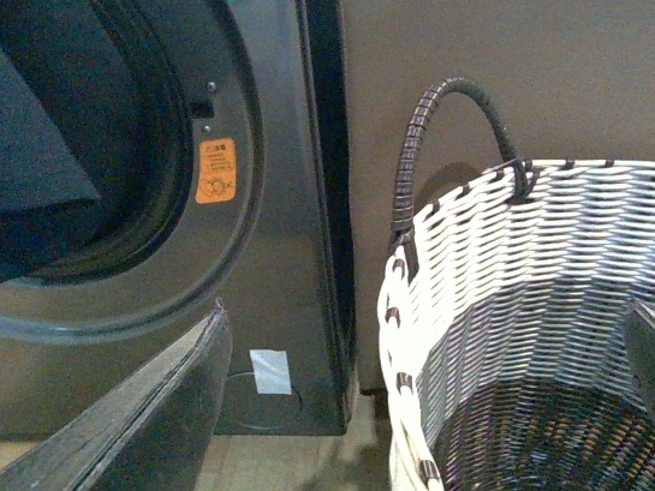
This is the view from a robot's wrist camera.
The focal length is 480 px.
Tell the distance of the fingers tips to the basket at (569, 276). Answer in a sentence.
The basket at (569, 276) lies roughly 37.3 centimeters from the fingertips.
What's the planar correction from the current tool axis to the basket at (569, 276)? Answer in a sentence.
To center the basket at (569, 276) on the tool axis, the gripper moves 16.5 centimeters to the right and 20.0 centimeters down.
